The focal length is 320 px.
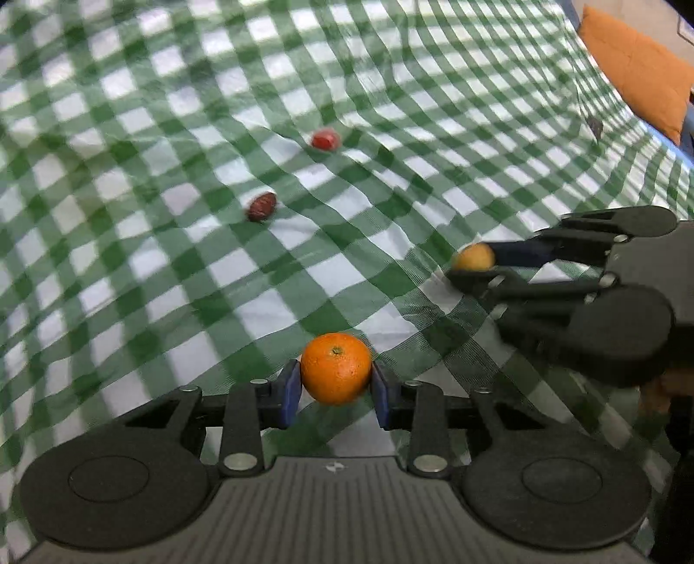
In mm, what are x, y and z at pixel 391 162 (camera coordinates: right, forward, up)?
(56, 311, 130)

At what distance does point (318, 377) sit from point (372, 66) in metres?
0.425

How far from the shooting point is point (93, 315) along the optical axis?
22.3cm

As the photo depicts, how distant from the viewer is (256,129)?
32.9cm

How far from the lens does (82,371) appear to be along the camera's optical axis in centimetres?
19.2

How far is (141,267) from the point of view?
0.819 ft

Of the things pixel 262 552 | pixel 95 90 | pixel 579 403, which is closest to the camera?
pixel 262 552

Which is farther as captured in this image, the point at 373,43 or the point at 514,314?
the point at 373,43

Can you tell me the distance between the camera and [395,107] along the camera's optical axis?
388mm

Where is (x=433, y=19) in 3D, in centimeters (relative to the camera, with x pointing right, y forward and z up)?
(16.4, 38.4, 45.5)

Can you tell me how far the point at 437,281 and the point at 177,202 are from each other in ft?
0.831

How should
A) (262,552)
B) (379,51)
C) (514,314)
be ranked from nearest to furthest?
(262,552)
(514,314)
(379,51)

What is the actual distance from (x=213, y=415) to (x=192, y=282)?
7.00 inches

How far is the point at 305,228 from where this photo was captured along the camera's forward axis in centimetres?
26.9

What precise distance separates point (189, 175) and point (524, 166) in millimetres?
392

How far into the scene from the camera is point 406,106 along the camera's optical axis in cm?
38.8

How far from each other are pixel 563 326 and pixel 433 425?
8.4cm

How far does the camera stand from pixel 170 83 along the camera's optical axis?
273 millimetres

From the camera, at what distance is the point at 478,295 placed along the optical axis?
0.586 ft

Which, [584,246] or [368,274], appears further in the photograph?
[368,274]

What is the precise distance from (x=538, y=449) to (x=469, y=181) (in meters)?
0.310

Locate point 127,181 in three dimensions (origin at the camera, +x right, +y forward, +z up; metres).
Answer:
(-0.217, 0.270, 0.112)

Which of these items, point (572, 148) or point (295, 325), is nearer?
point (295, 325)
